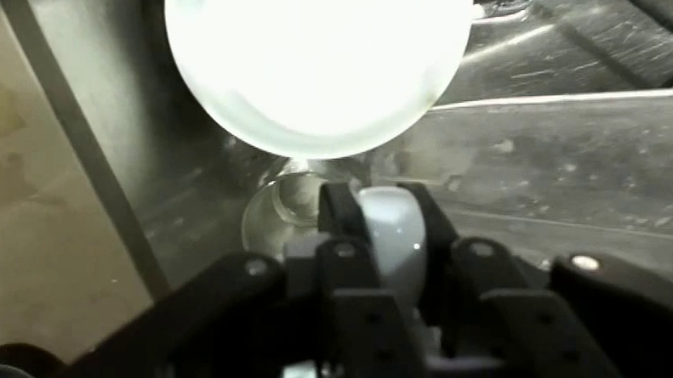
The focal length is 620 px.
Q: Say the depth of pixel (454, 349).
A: About 132 mm from the camera.
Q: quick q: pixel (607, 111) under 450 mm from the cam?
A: Yes
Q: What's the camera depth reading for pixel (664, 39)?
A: Looks like 406 mm.
